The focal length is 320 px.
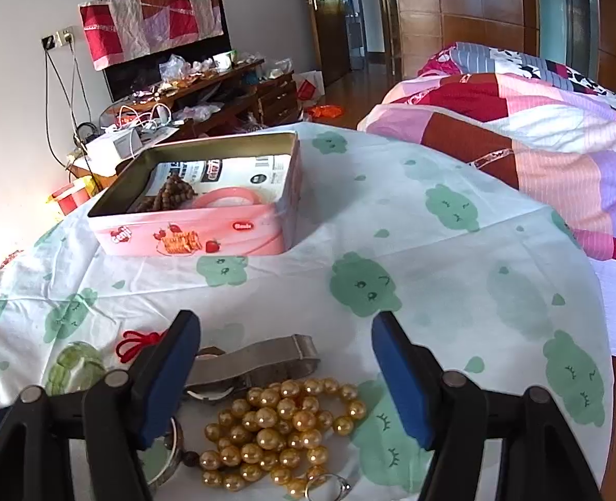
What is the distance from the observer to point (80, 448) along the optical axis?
13.0 centimetres

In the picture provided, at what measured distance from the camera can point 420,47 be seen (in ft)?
7.730

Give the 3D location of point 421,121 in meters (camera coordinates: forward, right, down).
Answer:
(0.521, 0.212, -0.232)

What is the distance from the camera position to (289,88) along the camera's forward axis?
190.6 centimetres

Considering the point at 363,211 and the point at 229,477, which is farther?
the point at 363,211

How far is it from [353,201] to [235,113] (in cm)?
149.5

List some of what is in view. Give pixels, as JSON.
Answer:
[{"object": "pink tin", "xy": [209, 202]}]

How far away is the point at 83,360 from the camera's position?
0.161m

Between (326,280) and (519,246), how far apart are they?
0.161m

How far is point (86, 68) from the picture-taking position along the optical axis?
1.057 meters

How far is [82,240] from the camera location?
0.965 feet

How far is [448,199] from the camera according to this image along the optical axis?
275 mm

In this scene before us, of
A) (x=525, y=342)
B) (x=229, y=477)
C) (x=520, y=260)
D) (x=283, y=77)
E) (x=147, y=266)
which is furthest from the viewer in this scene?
(x=283, y=77)

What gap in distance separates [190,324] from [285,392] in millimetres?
69

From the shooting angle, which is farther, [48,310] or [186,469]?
[48,310]

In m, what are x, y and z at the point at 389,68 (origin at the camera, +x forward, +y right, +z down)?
(3.389, 1.061, -2.239)

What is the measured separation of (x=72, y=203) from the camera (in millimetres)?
1075

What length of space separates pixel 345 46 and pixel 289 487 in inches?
158.33
